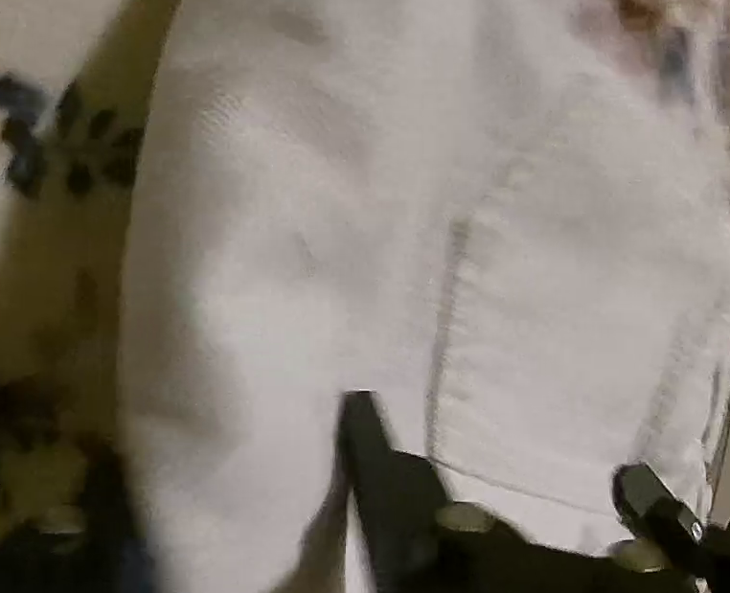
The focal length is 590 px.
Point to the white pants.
351,179

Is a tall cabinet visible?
No.

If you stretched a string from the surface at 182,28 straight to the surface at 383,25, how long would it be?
Approx. 2.1 inches.

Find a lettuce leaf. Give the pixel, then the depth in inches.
I'd need a view that shows the lettuce leaf, and this one doesn't.

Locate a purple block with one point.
This image doesn't seem to have a purple block in it.

